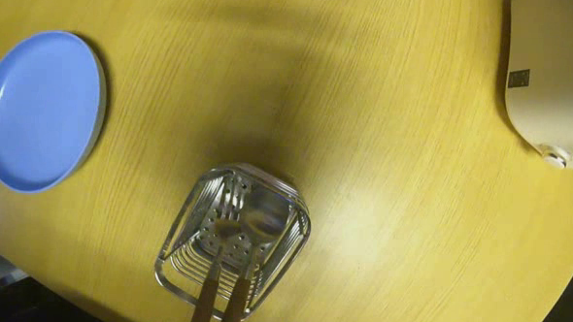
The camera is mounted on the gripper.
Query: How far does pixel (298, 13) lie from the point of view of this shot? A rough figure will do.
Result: 28 cm
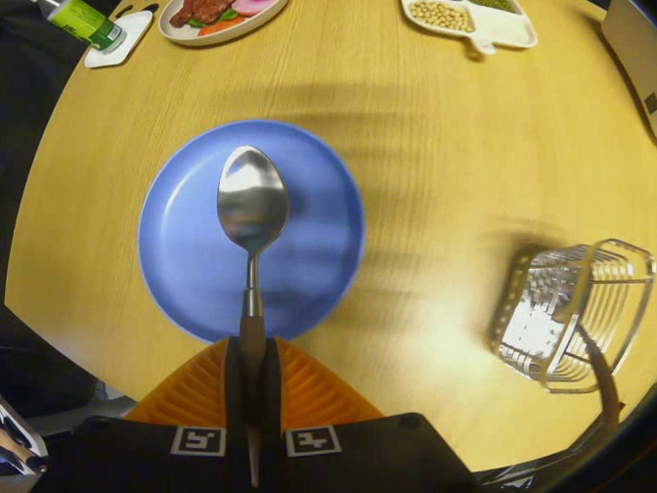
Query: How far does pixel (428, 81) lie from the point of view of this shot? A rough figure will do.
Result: 26 cm
